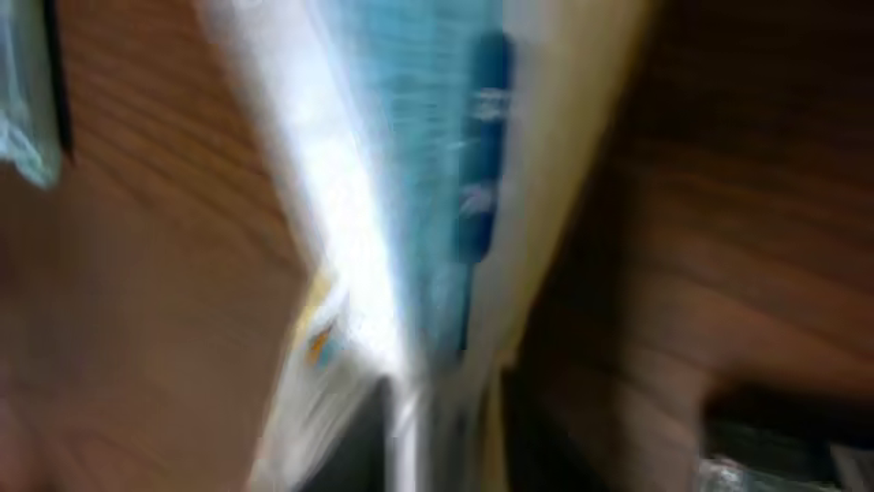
**Work out how much the end effector should move sideways and vertically to point at the bag @ 411,205.**
0.2 in left; 1.1 in up

**Project the fingertip-to-bag @ 411,205 vector onto the approach axis: how long is it?**
~1.9 in

